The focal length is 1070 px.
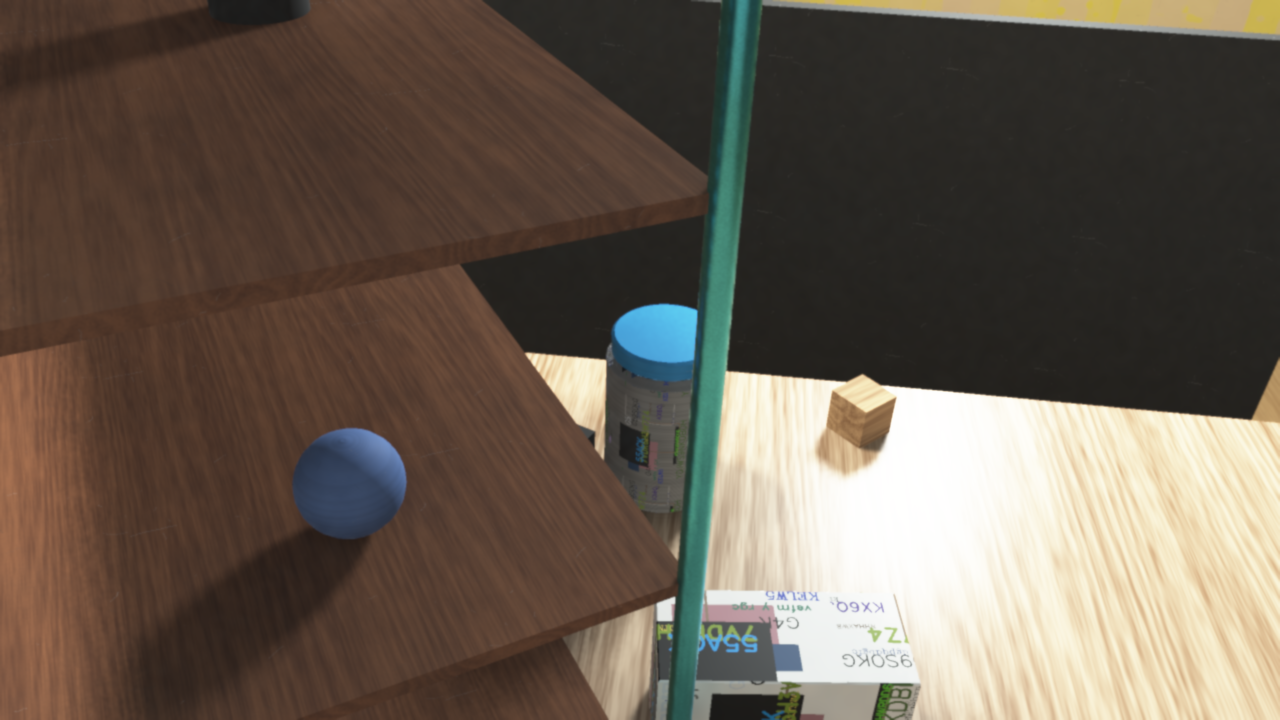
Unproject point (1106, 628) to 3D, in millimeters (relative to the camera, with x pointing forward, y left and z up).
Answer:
(681, -298, -171)

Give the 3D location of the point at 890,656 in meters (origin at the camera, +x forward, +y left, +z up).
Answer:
(0.551, -0.129, -0.153)

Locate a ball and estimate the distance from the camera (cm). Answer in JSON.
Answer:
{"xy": [349, 483], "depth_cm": 43.3}

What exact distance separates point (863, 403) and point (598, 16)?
52.3cm

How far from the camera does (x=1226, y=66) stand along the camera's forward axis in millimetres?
1053

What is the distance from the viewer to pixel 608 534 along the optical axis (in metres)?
0.47

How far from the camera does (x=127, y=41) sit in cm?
44.8

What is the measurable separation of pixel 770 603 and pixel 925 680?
0.13 m

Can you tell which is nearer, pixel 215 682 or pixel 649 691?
pixel 215 682

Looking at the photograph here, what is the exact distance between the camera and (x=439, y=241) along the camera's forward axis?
31.2 centimetres

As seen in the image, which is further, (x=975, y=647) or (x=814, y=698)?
(x=975, y=647)

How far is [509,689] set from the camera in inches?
24.25

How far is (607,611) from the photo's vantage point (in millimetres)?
434

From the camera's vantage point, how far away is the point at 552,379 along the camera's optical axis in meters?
0.89

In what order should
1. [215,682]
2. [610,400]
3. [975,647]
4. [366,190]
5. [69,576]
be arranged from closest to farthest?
[366,190] → [215,682] → [69,576] → [975,647] → [610,400]

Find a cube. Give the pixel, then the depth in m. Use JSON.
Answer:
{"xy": [861, 411], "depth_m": 0.807}

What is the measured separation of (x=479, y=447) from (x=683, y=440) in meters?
0.23

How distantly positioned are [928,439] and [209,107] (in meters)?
0.61

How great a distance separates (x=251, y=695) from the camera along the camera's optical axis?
0.39 m
